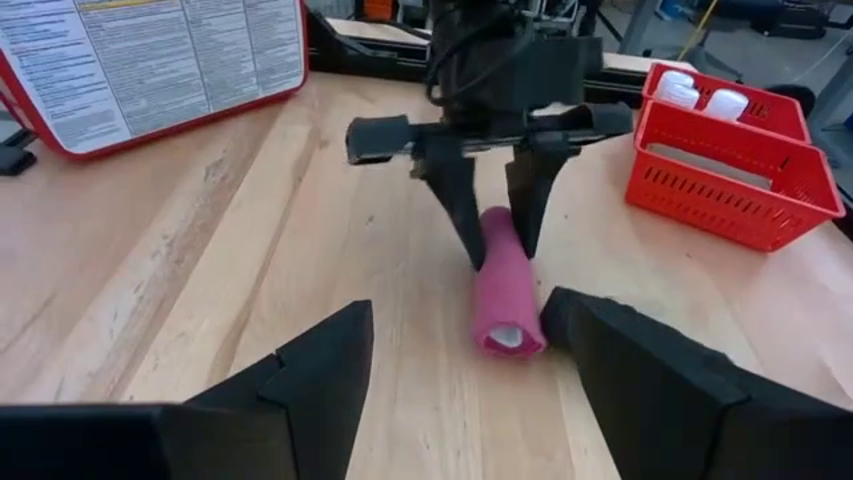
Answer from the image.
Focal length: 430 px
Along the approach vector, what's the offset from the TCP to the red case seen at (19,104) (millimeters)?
221 millimeters ahead.
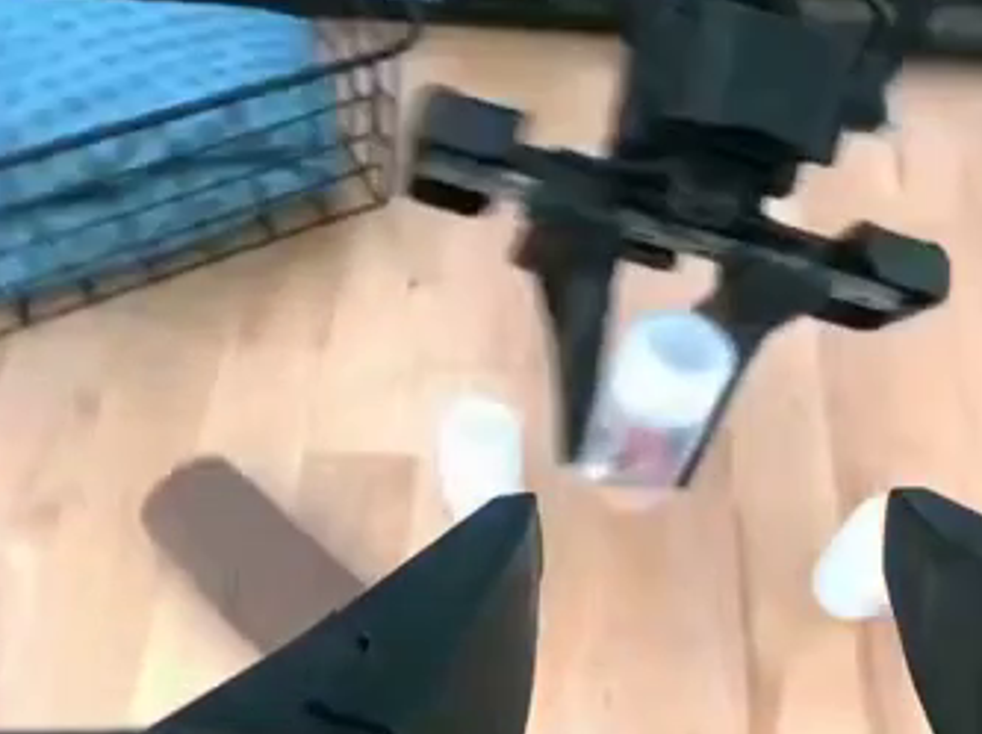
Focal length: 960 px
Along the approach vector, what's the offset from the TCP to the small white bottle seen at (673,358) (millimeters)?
145 millimeters ahead.
